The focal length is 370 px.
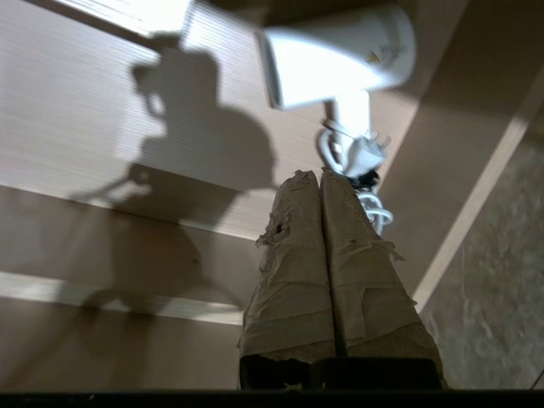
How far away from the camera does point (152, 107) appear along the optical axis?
0.317m

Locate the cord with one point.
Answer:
[376,210]

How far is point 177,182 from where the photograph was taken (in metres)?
0.355

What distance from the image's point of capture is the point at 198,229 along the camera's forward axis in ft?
1.251

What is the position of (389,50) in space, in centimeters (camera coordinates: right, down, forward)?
(10.1, -13.2, 30.7)

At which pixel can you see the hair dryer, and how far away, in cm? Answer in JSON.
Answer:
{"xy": [339, 53], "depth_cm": 29.8}

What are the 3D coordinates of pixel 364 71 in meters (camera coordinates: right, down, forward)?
(0.079, -0.113, 0.309)

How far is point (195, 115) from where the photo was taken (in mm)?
327

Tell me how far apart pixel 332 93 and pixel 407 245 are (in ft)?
0.492

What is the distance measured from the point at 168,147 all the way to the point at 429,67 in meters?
0.252

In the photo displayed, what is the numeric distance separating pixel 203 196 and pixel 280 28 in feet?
0.555

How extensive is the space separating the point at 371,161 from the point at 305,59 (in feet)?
0.372

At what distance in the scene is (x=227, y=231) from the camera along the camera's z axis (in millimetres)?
392

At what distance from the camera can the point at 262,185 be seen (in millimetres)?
372

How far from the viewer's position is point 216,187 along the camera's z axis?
0.363m

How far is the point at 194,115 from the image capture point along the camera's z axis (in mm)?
327
